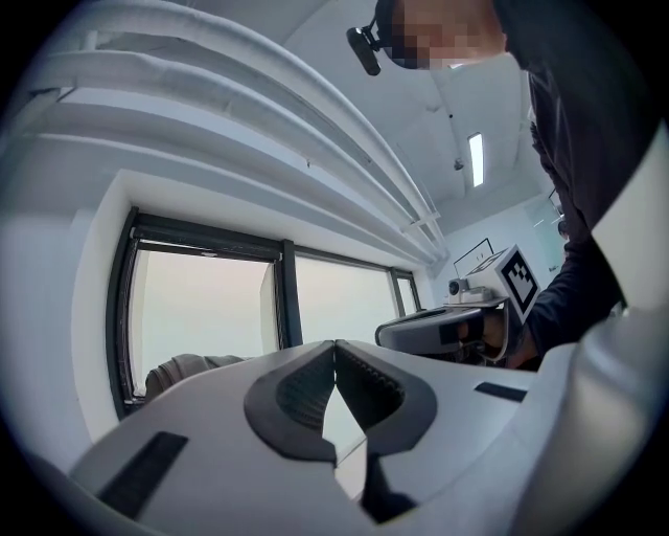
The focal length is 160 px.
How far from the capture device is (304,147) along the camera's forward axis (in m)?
0.617

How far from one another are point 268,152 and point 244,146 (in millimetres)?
121

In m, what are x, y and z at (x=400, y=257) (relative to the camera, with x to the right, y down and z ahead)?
(0.828, -0.122, 1.840)

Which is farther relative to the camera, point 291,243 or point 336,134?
point 291,243

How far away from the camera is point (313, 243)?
1.160 meters

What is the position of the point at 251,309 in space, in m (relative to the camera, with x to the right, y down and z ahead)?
(-0.482, 0.250, 0.856)

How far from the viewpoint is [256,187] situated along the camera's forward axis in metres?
0.702

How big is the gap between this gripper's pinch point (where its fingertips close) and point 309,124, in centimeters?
82.1

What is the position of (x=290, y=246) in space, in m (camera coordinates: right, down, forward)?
(-0.293, -0.139, 1.051)

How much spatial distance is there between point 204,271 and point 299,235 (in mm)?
610

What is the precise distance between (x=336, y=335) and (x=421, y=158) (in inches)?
106.31

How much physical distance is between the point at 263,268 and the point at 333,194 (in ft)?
2.261

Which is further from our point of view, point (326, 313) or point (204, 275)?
point (326, 313)

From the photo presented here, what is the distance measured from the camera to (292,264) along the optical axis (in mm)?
1016

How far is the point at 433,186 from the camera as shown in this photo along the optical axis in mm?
2570

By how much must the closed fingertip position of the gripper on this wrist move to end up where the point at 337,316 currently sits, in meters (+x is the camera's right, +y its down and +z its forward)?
(0.026, 0.373, 1.207)

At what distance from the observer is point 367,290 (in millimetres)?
1771

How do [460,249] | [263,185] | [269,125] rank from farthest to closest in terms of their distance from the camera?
[460,249] > [263,185] > [269,125]

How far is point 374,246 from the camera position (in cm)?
139.9

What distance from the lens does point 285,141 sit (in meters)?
0.569

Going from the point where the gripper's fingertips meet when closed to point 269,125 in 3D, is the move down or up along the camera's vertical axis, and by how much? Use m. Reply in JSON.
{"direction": "up", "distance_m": 0.625}

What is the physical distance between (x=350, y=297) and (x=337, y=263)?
1.194 ft

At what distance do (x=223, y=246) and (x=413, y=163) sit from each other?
8.885 feet

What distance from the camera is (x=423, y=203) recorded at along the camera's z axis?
116.6 cm

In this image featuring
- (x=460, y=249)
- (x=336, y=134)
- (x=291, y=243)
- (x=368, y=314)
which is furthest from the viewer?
(x=460, y=249)

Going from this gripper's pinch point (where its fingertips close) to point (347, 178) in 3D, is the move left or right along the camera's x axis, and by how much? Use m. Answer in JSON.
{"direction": "right", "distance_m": 0.076}
